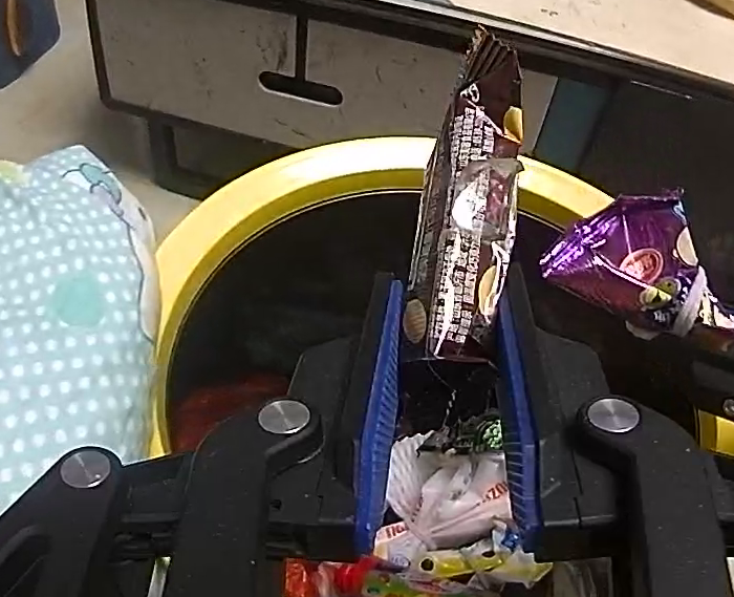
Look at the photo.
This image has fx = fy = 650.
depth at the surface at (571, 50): 593mm
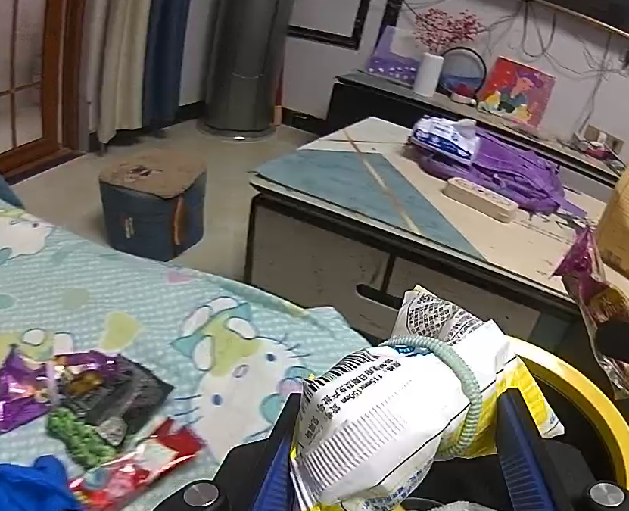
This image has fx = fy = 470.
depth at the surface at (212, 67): 2281mm
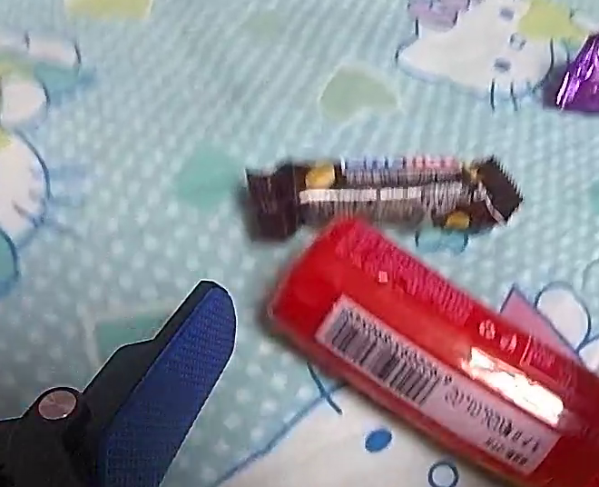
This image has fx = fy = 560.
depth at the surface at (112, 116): 171mm
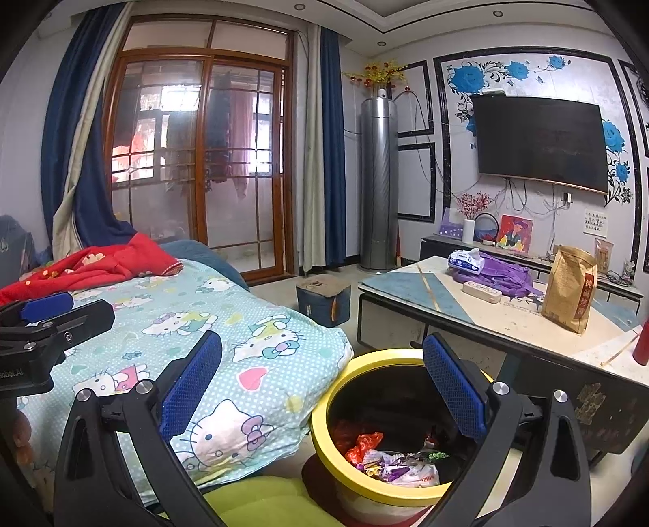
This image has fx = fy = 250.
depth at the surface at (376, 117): 2114mm
